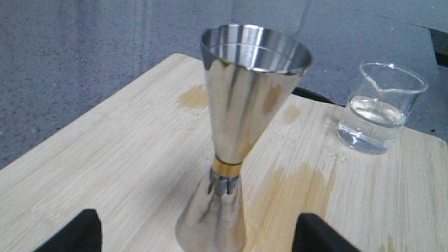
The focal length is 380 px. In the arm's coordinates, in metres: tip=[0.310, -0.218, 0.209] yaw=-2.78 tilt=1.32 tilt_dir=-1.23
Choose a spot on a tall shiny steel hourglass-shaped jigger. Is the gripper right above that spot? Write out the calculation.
Tall shiny steel hourglass-shaped jigger: at (239, 84)
Spot straight below the gripper: below the image
Gap right in the image ≈ 0.013 m
Gap up in the image ≈ 0.055 m
Image right, in the arm's axes = (cos(yaw), sin(yaw)) = (cos(-2.78), sin(-2.78)) = (-0.935, -0.354)
Image up, in the arm's axes = (-sin(yaw), cos(yaw)) = (0.354, -0.935)
Move = gap right × image right + gap up × image up = 0.013 × (-0.935, -0.354) + 0.055 × (0.354, -0.935) = (0.007, -0.056) m
Target = tip + move = (0.310, -0.218) + (0.007, -0.056) = (0.317, -0.274) m
Length of the move = √(0.007² + (-0.056)²) = 0.056 m
Lined up (within 0.02 m)? 0.056 ≥ 0.02, so no
